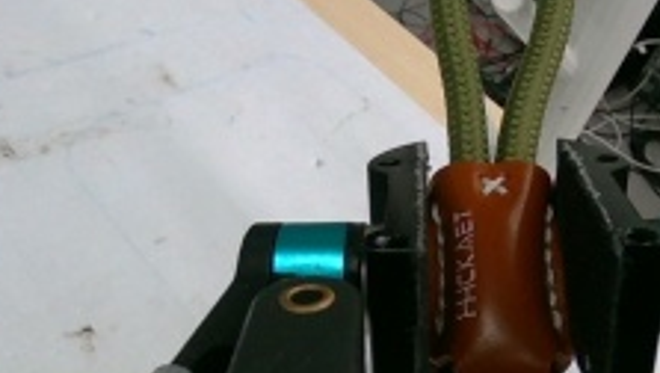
Query: Guess how far the point at 184,244 is from the lens. Use centimeters. Answer in JSON.
Result: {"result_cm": 34.1}
Query: Guess how far the point at 395,341 is from the lens. Use centimeters. Answer in JSON.
Result: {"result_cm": 8.7}
Query: Guess how far the point at 359,187 is from the lens. Use centimeters. Answer in JSON.
Result: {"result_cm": 38.3}
Query: Guess how far the point at 217,66 is from the lens. Use centimeters. Answer in JSON.
Result: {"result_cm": 43.8}
